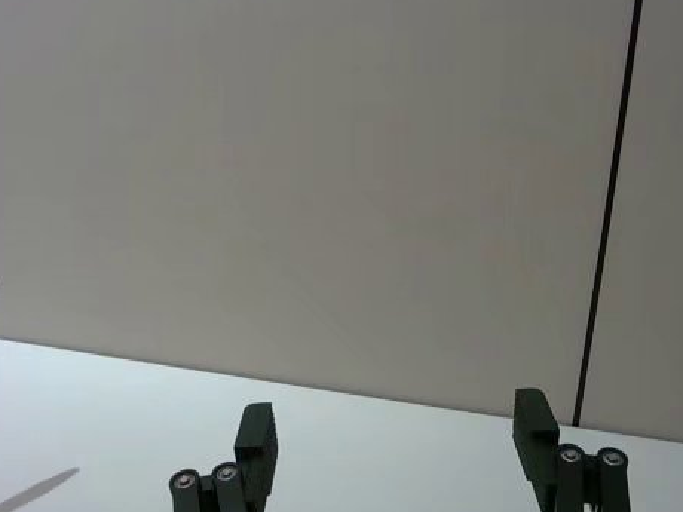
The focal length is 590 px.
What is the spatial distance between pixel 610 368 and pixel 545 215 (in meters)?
0.115

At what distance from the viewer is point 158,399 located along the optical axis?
0.449 m

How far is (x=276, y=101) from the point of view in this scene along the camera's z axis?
0.386 m

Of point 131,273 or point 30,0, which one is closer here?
point 30,0

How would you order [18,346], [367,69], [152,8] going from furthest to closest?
[18,346] > [152,8] > [367,69]

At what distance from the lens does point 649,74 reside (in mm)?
308

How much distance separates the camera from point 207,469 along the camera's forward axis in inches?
15.09

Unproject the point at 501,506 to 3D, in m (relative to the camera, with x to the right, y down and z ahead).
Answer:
(0.094, 0.147, 0.339)

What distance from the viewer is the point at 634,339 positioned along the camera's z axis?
365 millimetres

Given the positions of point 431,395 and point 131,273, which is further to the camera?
point 131,273

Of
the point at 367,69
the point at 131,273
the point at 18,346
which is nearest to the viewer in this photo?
the point at 367,69

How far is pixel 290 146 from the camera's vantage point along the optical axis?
1.296 feet

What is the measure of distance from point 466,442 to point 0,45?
1.431 ft

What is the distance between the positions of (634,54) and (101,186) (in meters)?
0.378

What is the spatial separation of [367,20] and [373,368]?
0.799 feet

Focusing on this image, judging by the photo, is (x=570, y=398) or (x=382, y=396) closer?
(x=570, y=398)

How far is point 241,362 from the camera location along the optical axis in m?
0.474

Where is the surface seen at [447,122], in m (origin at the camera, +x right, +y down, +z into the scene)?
(0.066, -0.082, 0.355)

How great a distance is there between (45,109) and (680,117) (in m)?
0.432

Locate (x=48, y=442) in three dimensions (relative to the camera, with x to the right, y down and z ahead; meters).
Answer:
(-0.198, 0.127, 0.412)

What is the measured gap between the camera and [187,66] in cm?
39.7

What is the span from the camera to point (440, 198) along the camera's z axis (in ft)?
1.227

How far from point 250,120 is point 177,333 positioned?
190 mm
